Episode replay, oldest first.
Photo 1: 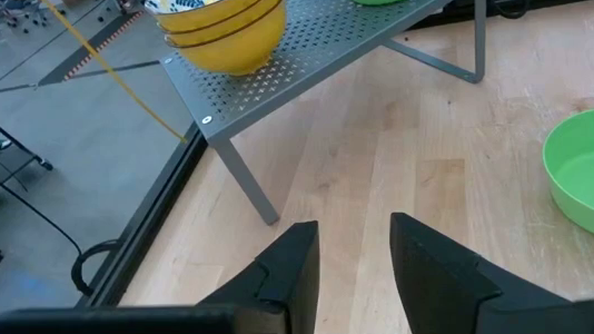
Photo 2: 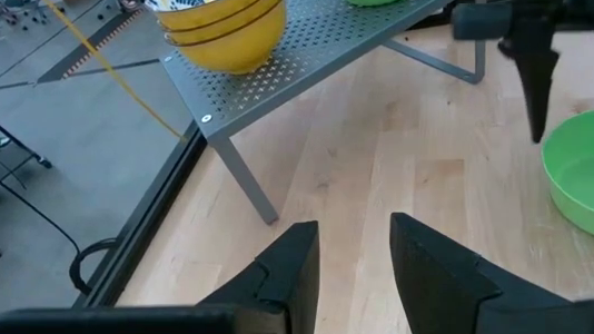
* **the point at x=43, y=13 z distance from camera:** 492 cm
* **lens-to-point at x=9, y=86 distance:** 378 cm
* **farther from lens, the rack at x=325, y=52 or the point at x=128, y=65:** the point at x=128, y=65
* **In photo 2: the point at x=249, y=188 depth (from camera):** 35 cm
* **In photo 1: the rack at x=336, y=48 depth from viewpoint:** 32 cm
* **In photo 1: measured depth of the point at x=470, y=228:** 31 cm
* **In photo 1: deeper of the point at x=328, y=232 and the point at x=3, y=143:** the point at x=3, y=143
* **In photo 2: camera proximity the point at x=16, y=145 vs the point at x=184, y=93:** the point at x=184, y=93
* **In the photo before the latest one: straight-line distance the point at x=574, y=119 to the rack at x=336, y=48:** 21 cm
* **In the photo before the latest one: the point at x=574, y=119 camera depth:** 29 cm
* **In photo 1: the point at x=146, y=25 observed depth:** 373 cm
